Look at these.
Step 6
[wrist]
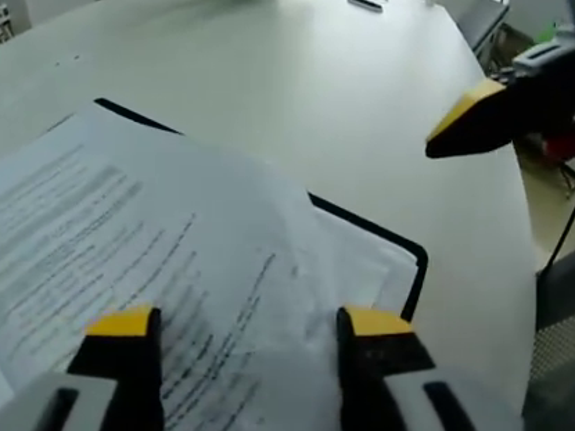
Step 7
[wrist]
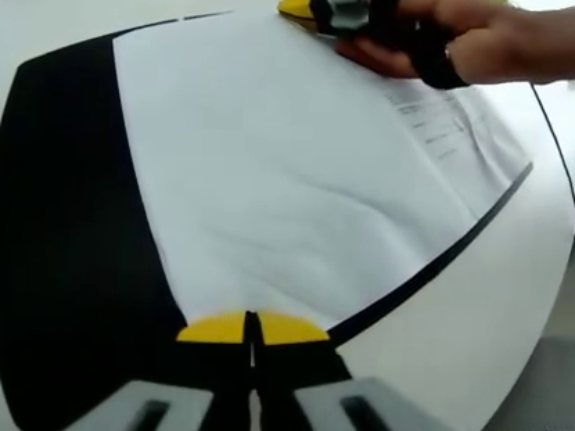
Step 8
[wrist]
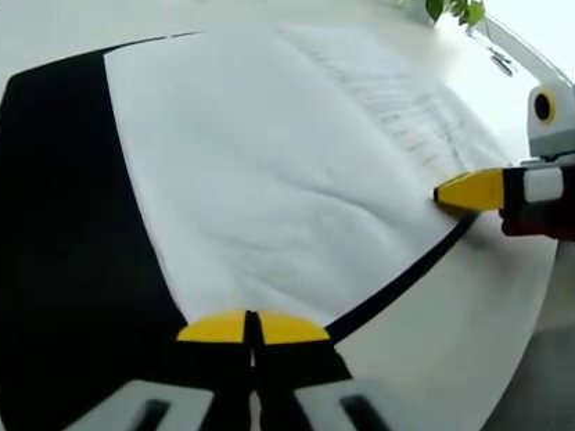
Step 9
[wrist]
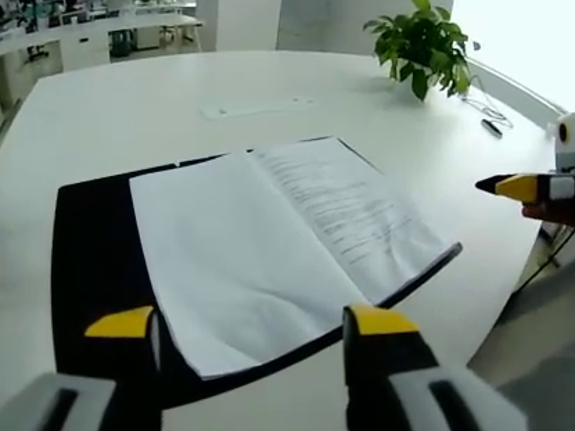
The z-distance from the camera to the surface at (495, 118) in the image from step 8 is 36 cm.
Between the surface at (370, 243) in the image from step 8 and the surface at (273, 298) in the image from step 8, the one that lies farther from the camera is the surface at (370, 243) in the image from step 8.
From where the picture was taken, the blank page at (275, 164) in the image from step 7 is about 17 cm away.
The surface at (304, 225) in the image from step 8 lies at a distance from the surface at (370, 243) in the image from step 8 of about 4 cm.
